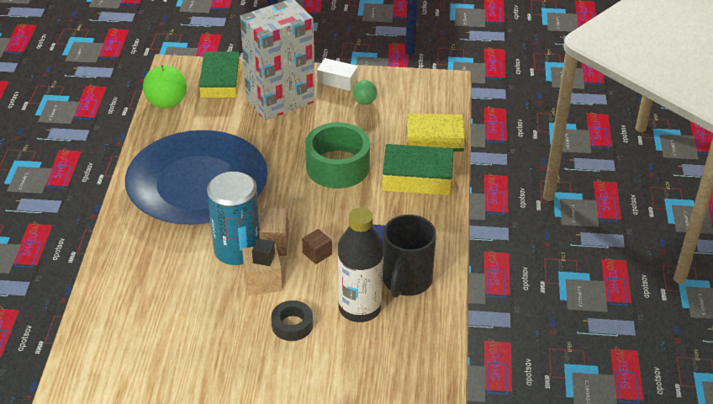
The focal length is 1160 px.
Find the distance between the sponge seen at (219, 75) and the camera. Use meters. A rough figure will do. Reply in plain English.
The image puts the sponge seen at (219, 75) at a depth of 1.9 meters.
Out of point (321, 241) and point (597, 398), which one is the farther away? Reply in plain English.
Of point (321, 241) and point (597, 398), the more distant from the viewpoint is point (597, 398).
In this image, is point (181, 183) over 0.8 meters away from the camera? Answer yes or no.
Yes.
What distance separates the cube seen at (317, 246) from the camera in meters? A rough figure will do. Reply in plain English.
Measured from the camera, the cube seen at (317, 246) is 1.6 meters away.
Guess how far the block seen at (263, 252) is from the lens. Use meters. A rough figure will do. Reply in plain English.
In camera coordinates, the block seen at (263, 252) has a depth of 1.5 meters.
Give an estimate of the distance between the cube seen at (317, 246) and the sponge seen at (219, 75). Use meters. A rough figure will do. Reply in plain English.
Straight-line distance, the cube seen at (317, 246) to the sponge seen at (219, 75): 0.4 meters.
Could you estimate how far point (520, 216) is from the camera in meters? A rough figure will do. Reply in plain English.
In this image, the depth of point (520, 216) is roughly 2.8 meters.
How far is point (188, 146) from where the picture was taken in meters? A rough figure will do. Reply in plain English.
The range from the camera to point (188, 146) is 1.8 meters.
